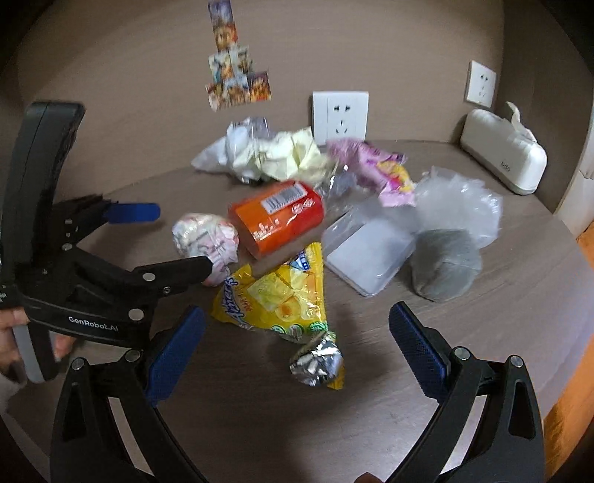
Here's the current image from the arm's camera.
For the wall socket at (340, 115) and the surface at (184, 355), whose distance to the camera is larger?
wall socket at (340, 115)

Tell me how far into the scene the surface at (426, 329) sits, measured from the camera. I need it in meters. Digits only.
0.080

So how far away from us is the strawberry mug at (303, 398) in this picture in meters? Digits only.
Not in the image.

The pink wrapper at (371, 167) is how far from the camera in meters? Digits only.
0.169

